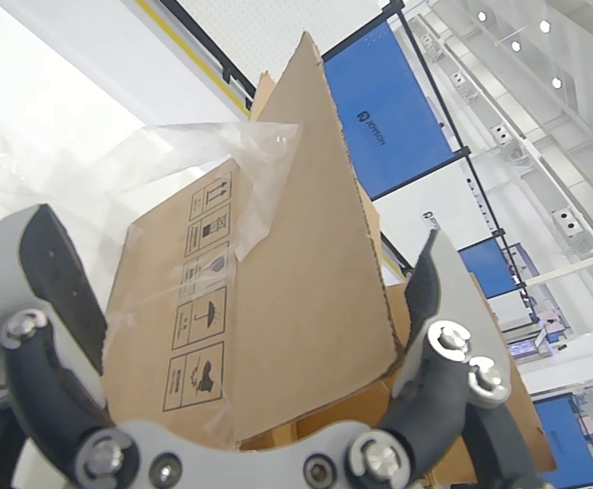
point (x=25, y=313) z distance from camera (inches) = 3
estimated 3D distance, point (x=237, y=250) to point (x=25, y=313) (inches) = 7
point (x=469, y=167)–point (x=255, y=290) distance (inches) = 133
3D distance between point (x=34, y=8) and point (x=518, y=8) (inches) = 263
